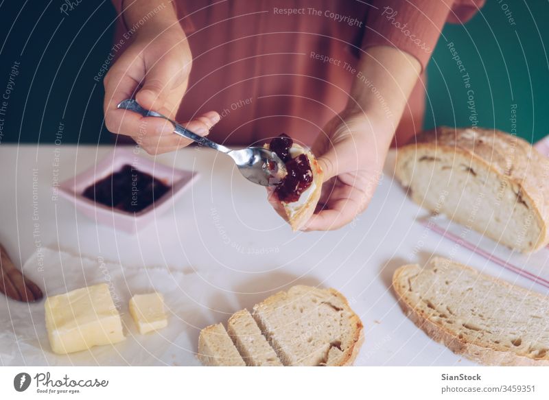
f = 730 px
(1) How long is the pink square dish at 116,165 in reality? A rough figure will do.
Solution: That's around 13 centimetres.
(2) how big is the metal spoon at 243,158 lengthwise
A rough figure will do.
Solution: It comes to about 15 centimetres.
(3) please estimate depth for the metal spoon at 243,158
A rough figure will do.
Solution: Its depth is about 63 centimetres.
